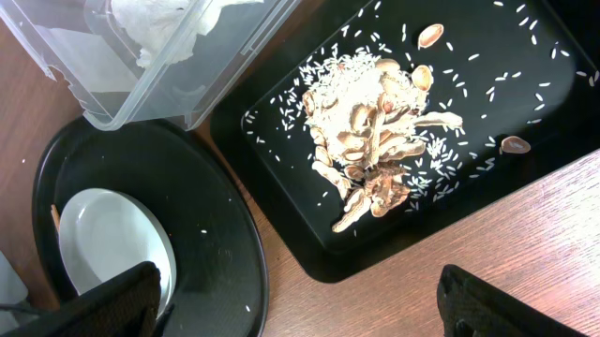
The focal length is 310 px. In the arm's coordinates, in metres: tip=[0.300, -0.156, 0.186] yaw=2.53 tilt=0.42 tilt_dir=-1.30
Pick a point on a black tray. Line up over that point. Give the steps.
Black tray: pixel (286, 186)
Spot straight below the gripper: (364, 178)
Gap right in the image: about -0.078 m
Gap up in the image: about -0.018 m
Image right, in the arm's axes = (cos(yaw), sin(yaw)) = (cos(2.53), sin(2.53)) = (-0.819, 0.574)
Image up, in the arm's axes = (-sin(yaw), cos(yaw)) = (-0.574, -0.819)
Move = gap right * image right + gap up * image up = -0.078 * (-0.819, 0.574) + (-0.018) * (-0.574, -0.819) = (0.074, -0.030) m
Target = tip + move = (0.300, -0.156) + (0.074, -0.030) = (0.374, -0.186) m
Distance to move = sqrt(0.074^2 + (-0.030)^2) = 0.080 m
Already lined up (within 0.02 m)? 0.080 >= 0.02, so no
